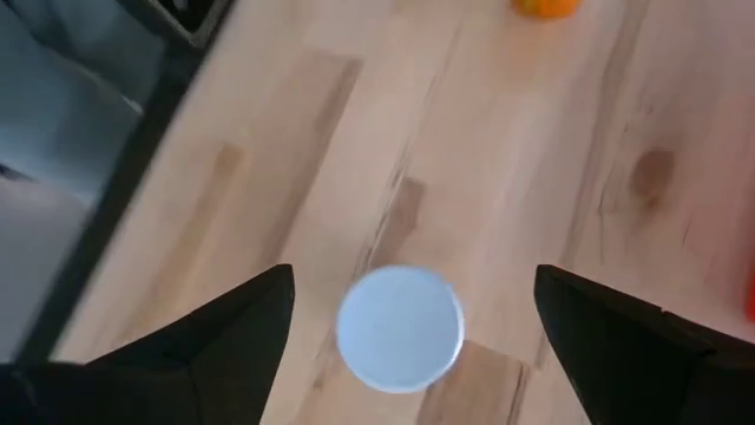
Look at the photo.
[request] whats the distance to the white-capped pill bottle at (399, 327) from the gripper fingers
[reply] Looks like 1.5 centimetres.
